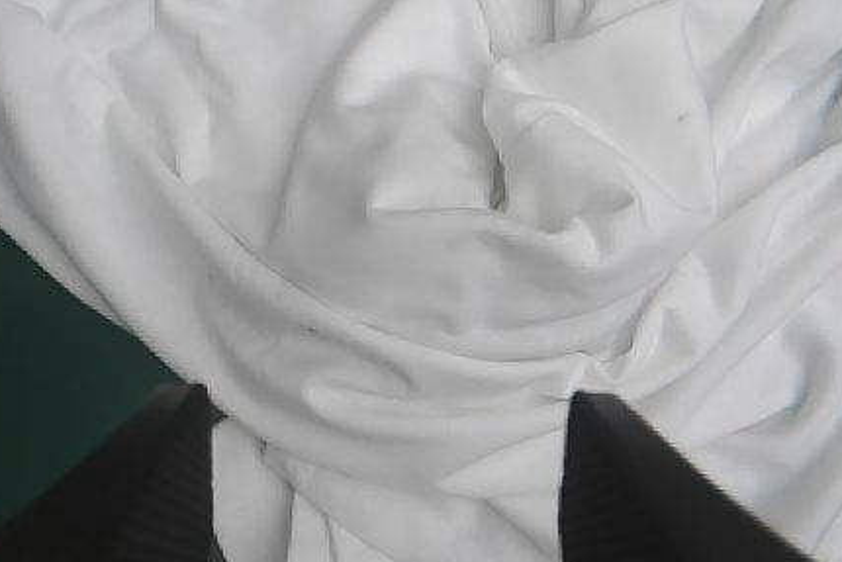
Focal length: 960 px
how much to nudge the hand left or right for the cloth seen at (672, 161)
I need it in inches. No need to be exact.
right: 4

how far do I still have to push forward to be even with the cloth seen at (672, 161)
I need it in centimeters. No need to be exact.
25

